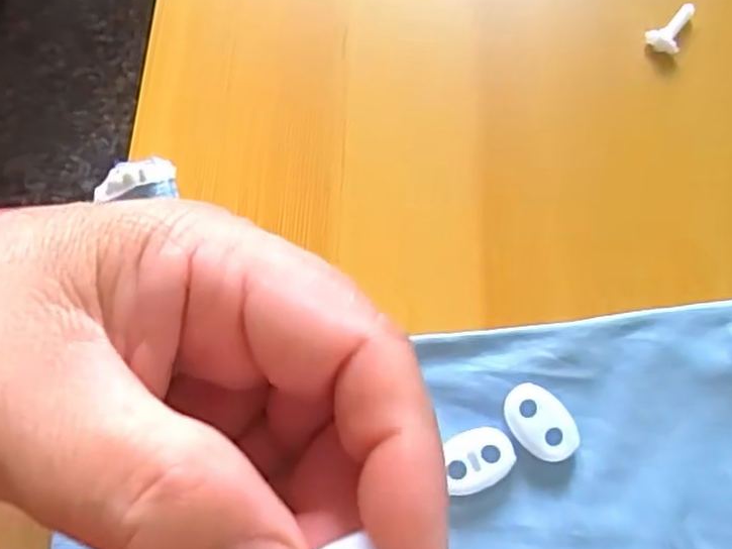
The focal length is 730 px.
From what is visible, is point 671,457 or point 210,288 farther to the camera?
point 671,457

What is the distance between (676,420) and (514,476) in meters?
0.048

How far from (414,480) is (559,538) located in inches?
3.92

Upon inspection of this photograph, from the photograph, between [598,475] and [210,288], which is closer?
[210,288]

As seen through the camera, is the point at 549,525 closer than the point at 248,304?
No

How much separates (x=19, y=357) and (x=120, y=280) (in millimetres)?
19

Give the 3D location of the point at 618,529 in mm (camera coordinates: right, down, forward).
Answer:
(67, 68, 193)

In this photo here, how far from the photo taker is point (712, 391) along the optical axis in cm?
20.0

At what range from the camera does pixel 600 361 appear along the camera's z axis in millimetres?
204

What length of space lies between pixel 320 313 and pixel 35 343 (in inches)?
1.78

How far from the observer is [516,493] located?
7.80 inches

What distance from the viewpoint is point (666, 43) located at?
0.775ft

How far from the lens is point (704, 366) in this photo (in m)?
0.202

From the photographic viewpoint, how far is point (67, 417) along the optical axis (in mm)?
111

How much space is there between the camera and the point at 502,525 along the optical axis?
196 millimetres

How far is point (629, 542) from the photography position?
191 mm

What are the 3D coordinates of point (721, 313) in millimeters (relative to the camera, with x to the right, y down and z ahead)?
(102, 11, 205)

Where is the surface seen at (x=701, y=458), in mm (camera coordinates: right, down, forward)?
(91, 50, 196)

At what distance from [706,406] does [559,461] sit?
4.4 centimetres

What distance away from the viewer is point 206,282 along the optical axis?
0.124 m
